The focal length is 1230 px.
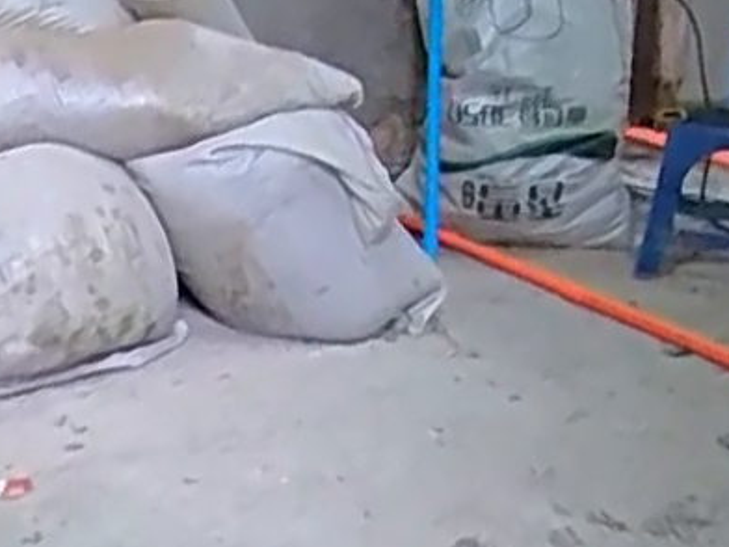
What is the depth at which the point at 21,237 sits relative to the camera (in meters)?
1.262

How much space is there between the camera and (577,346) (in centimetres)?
146.7

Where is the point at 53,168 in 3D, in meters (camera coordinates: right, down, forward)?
(-0.326, -0.110, 1.299)

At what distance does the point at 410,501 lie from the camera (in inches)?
42.56

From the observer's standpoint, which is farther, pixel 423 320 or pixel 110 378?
pixel 423 320

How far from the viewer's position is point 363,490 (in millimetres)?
1103

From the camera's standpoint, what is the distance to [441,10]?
1.738 meters

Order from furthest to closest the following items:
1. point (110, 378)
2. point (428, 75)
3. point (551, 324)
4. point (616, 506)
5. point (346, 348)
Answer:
point (428, 75) → point (551, 324) → point (346, 348) → point (110, 378) → point (616, 506)

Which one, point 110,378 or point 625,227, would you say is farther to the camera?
point 625,227

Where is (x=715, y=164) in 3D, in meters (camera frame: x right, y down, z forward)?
(0.595, -0.184, 2.058)

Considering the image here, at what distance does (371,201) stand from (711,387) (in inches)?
16.94

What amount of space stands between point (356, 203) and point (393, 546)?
46.1 centimetres

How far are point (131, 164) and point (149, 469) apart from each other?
370mm

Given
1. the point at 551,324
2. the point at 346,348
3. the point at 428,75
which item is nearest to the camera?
the point at 346,348

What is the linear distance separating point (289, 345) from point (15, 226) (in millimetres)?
338

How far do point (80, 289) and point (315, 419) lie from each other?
27.4cm

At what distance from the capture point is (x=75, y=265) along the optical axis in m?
1.268

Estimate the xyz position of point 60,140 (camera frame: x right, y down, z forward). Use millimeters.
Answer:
(-322, -141, 1312)

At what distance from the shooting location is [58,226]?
127.4cm

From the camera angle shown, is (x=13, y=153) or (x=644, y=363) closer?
(x=13, y=153)

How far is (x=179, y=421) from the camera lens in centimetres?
121.0

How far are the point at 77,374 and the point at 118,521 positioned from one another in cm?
28.5

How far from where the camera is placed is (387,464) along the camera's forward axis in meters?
1.157
